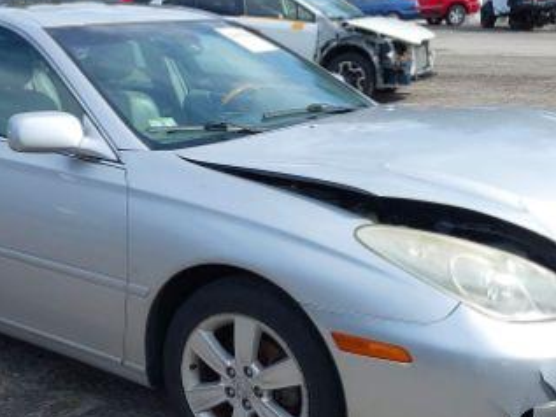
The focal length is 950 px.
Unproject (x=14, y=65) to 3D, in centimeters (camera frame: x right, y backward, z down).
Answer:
(-110, -399, -60)

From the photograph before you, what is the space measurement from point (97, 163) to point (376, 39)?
1015 cm

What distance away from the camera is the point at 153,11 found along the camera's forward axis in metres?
4.60

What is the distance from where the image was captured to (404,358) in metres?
2.84

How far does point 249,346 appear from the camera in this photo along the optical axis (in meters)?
3.20

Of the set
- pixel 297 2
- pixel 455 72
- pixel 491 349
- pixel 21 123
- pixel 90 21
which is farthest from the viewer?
pixel 455 72

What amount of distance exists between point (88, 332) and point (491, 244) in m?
1.57

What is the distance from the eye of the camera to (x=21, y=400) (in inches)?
157

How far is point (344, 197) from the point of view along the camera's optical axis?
320 centimetres

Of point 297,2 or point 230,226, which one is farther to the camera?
point 297,2

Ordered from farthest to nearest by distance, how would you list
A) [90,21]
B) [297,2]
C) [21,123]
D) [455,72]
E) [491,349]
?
1. [455,72]
2. [297,2]
3. [90,21]
4. [21,123]
5. [491,349]

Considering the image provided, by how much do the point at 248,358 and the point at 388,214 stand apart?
0.67 metres

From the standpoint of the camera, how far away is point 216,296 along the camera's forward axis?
10.6ft

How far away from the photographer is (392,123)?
402cm

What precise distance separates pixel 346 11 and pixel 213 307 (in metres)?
11.4

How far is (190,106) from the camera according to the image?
3.90 metres

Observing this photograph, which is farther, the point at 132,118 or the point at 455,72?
the point at 455,72

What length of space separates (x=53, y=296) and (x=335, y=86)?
5.81 feet

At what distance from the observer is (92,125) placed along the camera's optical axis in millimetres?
3627

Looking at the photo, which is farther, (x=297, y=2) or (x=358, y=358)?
(x=297, y=2)

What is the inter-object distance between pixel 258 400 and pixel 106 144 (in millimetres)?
1118

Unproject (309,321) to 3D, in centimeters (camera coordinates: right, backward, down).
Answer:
(10, -304, 36)

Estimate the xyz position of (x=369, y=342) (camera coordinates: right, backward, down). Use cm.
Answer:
(28, -288, 41)
